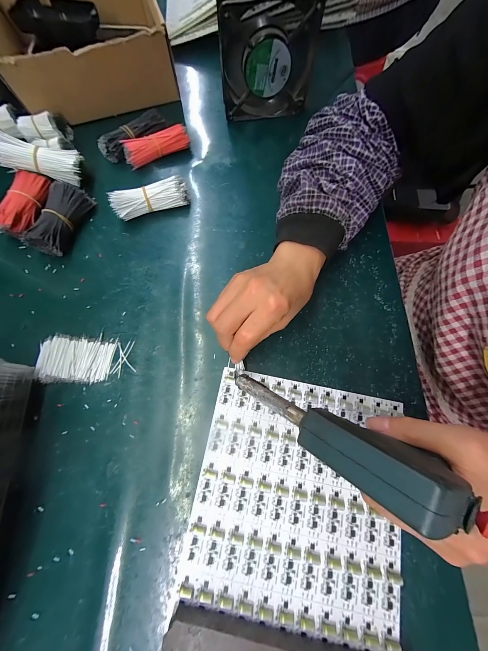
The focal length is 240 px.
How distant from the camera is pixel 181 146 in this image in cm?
34.8

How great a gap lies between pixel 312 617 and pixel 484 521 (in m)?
0.191

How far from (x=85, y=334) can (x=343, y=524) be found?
335 mm

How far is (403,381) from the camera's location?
26.5 cm

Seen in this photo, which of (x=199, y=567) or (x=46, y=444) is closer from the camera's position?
(x=199, y=567)

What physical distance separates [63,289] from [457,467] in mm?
411

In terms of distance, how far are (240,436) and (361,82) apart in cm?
134.5

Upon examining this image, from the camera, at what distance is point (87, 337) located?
0.274m

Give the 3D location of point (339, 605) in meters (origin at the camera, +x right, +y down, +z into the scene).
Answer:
(0.084, 0.246, 0.209)

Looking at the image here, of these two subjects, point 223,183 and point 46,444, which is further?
point 223,183

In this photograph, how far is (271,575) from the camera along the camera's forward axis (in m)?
0.214

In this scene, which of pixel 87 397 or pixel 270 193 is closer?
pixel 87 397

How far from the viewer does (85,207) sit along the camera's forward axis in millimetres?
321

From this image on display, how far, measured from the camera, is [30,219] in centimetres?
31.1

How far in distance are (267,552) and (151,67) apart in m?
0.602

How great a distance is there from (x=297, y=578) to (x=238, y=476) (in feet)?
0.320

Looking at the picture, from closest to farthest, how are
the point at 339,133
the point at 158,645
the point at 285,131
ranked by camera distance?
the point at 158,645, the point at 339,133, the point at 285,131

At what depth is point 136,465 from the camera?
0.790ft

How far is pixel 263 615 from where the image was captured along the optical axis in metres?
0.204

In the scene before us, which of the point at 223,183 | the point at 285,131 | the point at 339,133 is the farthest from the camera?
the point at 285,131

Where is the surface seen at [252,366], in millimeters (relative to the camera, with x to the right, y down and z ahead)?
(10, 46, 270)

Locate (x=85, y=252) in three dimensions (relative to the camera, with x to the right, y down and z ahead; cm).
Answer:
(-20.8, -9.5, 31.2)

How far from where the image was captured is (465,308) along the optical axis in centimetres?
20.5
